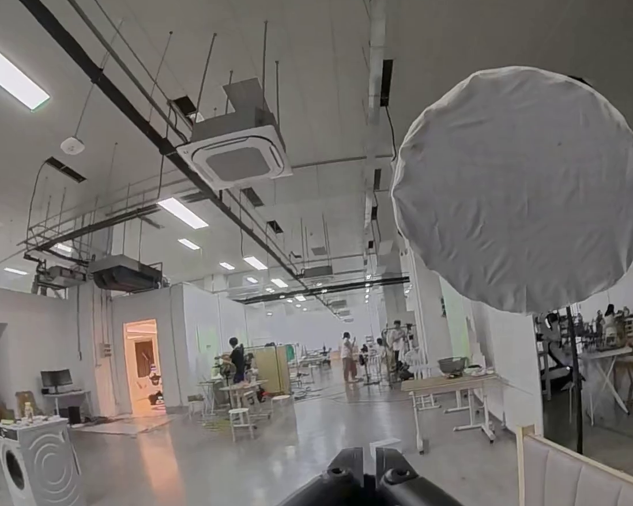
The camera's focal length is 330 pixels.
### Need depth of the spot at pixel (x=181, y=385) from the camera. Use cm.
665.4 cm.

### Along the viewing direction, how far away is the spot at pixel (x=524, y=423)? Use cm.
224.0 cm.

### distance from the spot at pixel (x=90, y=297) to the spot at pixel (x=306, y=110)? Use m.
6.410 m.

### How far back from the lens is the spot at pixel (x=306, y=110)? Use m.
5.594 m.

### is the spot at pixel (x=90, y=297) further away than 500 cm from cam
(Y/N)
Y.

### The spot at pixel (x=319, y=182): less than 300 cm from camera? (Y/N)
N.

